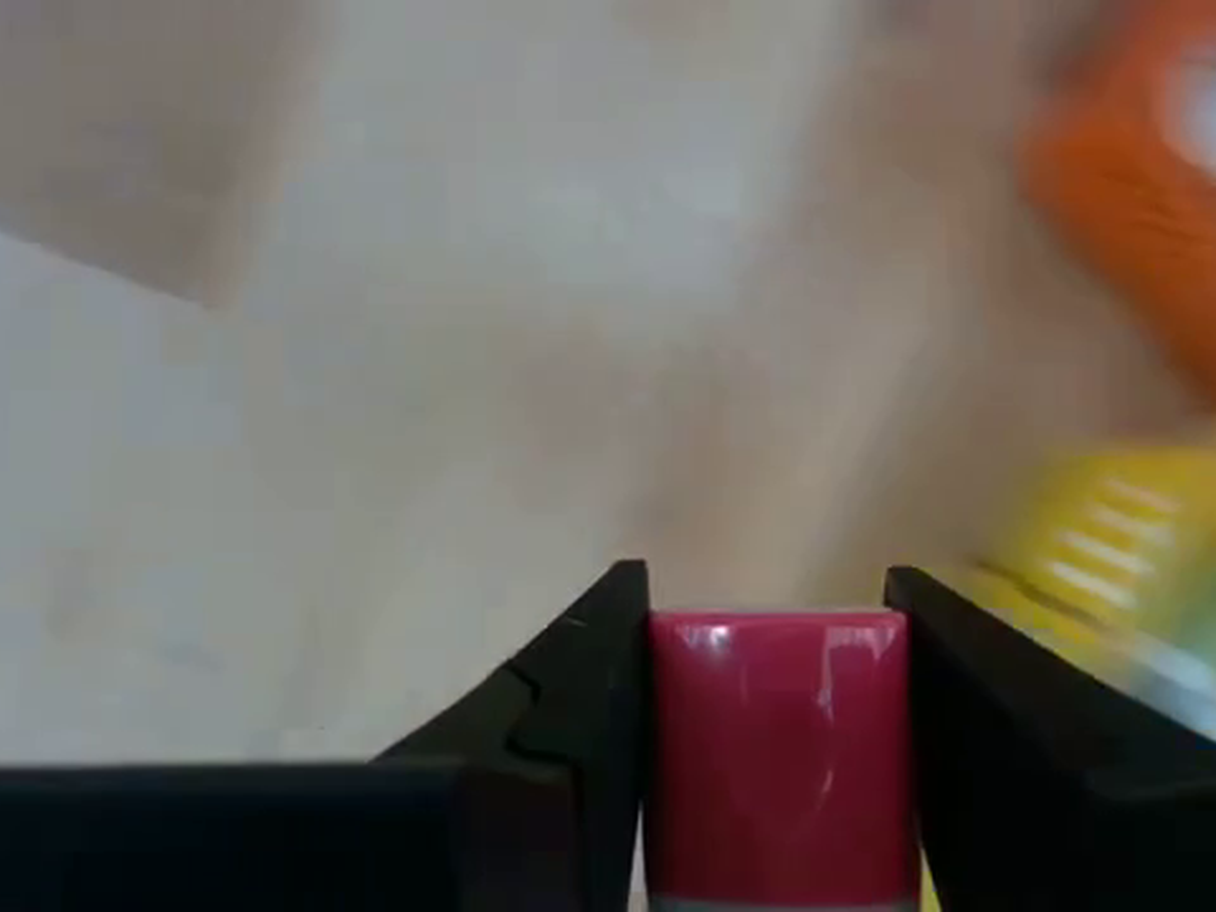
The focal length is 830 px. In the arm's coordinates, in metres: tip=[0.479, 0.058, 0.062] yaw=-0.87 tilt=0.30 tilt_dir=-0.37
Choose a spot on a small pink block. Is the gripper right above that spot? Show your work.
Small pink block: at (779, 743)
Spot straight below the gripper: (771, 599)
Gap right in the picture ≈ -0.009 m
Gap up in the picture ≈ -0.003 m
Picture right, in the arm's axes = (cos(yaw), sin(yaw)) = (cos(-0.87), sin(-0.87)) = (0.645, -0.764)
Picture up, in the arm's axes = (-sin(yaw), cos(yaw)) = (0.764, 0.645)
Move = gap right × picture right + gap up × picture up = -0.009 × (0.645, -0.764) + (-0.003) × (0.764, 0.645) = (-0.008, 0.005) m
Goal = tip + move = (0.479, 0.058) + (-0.008, 0.005) = (0.471, 0.063) m
Length of the move = √((-0.008)² + 0.005²) = 0.009 m
Lined up (within 0.02 m)? 0.009 < 0.02, so yes
